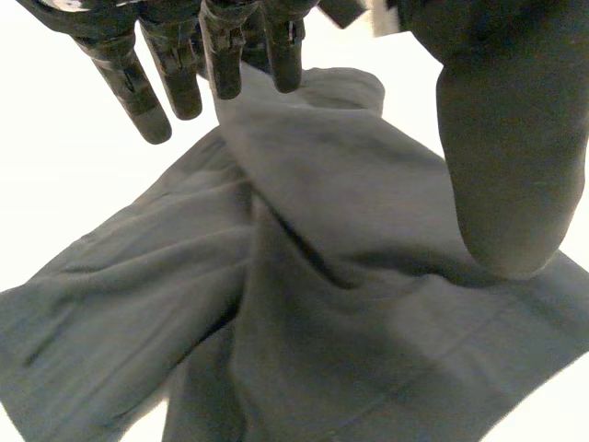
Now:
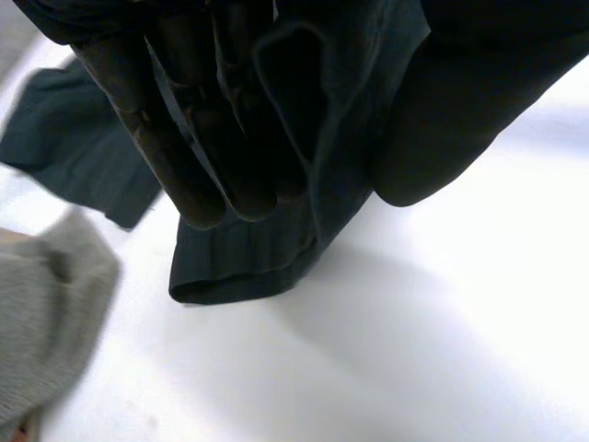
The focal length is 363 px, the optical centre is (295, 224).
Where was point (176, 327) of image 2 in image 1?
out of view
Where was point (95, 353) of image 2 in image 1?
out of view
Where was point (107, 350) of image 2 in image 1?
out of view
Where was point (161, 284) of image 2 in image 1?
out of view
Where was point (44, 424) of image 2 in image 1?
out of view
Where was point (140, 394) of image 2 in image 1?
out of view
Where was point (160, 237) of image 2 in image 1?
out of view
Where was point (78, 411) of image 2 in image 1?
out of view
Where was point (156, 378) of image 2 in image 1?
out of view
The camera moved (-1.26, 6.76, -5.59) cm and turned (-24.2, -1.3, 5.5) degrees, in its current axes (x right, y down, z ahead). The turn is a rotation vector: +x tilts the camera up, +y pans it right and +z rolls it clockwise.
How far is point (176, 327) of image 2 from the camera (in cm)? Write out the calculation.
Match in image 1: out of view, so can't triangulate
Depth ≈ 31.7 cm
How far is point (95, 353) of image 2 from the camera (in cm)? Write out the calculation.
Match in image 1: out of view, so can't triangulate
Depth ≈ 32.9 cm
